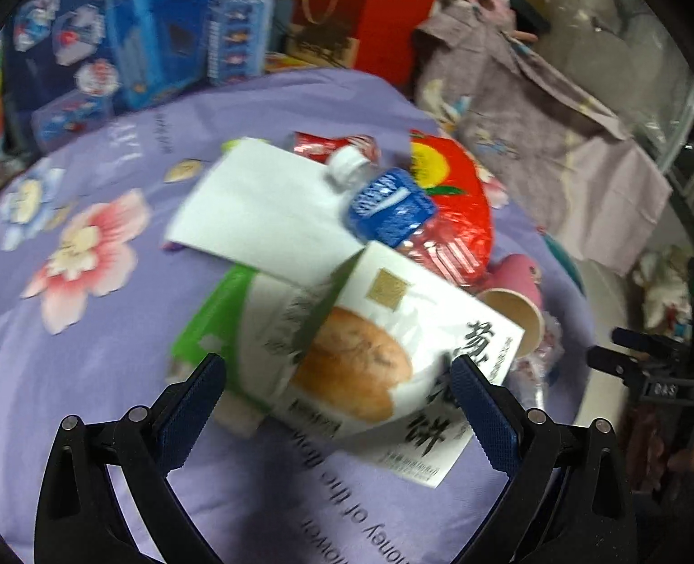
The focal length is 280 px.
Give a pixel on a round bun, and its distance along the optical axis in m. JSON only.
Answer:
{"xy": [379, 348], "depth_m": 0.122}

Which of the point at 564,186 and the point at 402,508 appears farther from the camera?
the point at 564,186

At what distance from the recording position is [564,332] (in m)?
0.264

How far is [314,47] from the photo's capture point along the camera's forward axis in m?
0.525

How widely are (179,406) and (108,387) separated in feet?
0.474

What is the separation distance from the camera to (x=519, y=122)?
0.570 metres

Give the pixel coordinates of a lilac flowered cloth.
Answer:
(73,394)

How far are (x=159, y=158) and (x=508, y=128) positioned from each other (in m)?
0.785

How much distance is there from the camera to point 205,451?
0.444ft

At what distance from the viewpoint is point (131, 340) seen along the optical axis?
159 millimetres

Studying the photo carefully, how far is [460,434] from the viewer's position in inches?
4.59

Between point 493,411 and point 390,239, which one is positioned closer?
point 493,411

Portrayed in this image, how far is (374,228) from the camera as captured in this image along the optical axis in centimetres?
19.4

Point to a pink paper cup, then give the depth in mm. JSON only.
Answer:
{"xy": [521, 305], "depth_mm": 185}

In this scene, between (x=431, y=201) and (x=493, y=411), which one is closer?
(x=493, y=411)

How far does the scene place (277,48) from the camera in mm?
603

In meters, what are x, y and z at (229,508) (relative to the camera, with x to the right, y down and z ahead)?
(-0.072, 0.142, 0.118)

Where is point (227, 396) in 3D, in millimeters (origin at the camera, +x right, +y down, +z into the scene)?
(-67, 65, 136)

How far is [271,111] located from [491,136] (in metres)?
0.545

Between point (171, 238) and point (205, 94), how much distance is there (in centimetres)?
29.4
